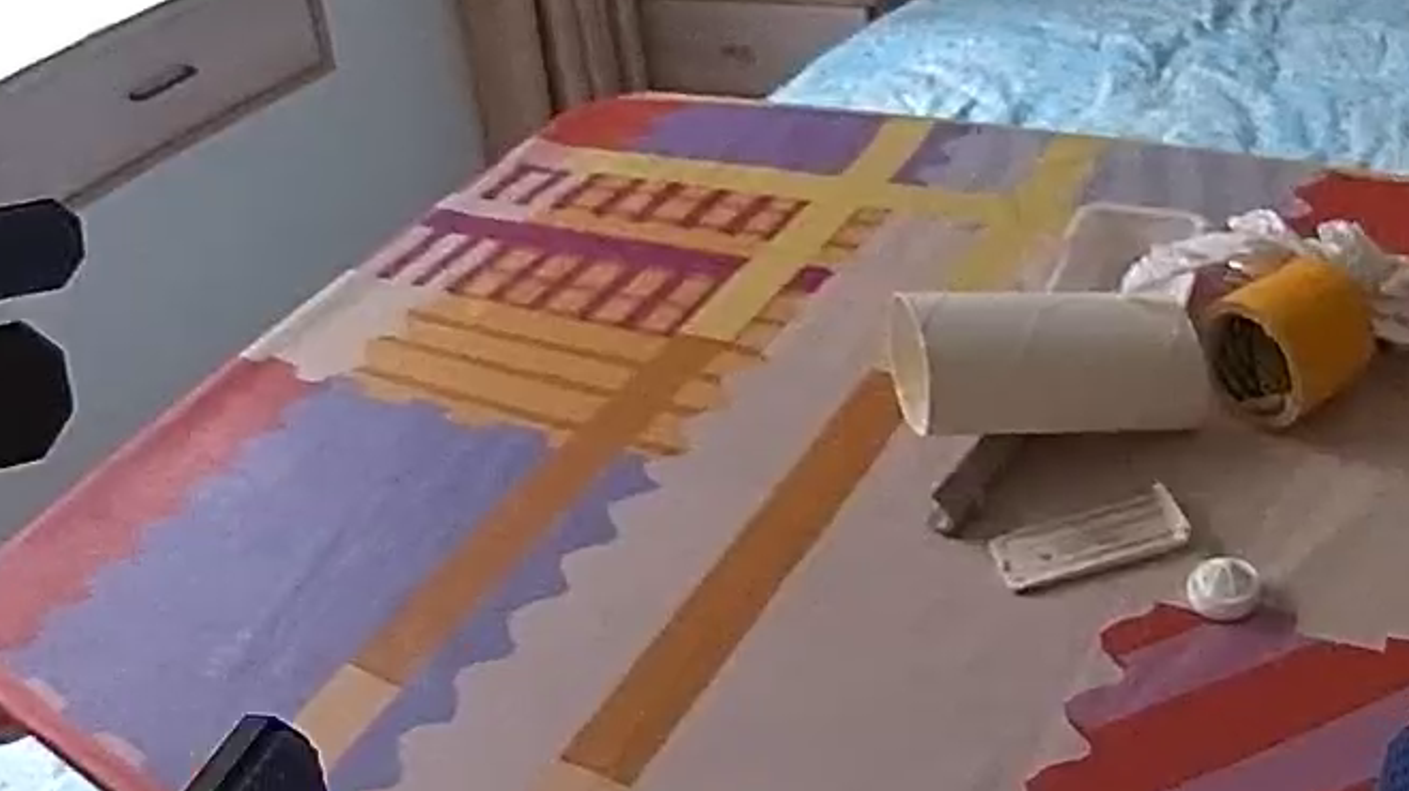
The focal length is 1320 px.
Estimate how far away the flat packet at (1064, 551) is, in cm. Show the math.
Physical size ≈ 6.1 cm
Edge pixels: (999, 572), (1182, 515)
Size in the image = √((1182 - 999)² + (572 - 515)²) = 192 px
Depth = focal length · physical size / size in the image = 1320 · 6.1 / 192 = 41.9 cm
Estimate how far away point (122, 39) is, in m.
1.454
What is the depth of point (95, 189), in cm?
145.3
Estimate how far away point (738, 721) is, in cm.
35.3
